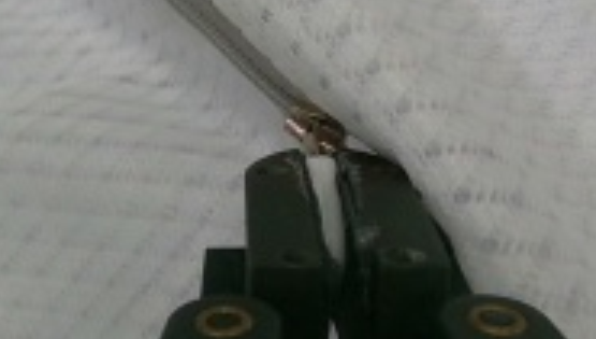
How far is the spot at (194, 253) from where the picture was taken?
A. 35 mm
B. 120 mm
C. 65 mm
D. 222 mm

B

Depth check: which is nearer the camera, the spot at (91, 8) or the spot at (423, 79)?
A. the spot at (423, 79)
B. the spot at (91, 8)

A

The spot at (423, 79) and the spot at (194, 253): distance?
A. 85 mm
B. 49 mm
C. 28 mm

B

